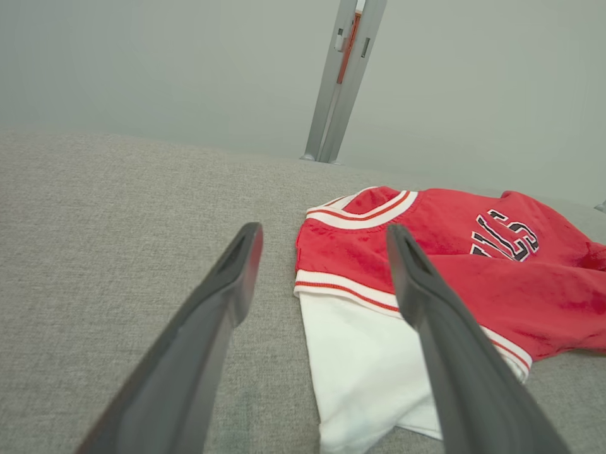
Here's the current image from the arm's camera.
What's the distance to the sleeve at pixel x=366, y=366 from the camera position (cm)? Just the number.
17.9
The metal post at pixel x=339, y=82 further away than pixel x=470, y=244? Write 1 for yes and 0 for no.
1
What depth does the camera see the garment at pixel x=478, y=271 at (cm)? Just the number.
22.9
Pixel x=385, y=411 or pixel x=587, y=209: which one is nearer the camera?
pixel x=385, y=411
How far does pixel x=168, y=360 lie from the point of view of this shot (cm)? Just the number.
6.4
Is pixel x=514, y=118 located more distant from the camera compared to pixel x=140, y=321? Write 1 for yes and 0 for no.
1
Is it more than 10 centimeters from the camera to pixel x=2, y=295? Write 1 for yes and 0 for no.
1
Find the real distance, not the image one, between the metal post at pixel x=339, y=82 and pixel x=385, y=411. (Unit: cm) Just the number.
61.1
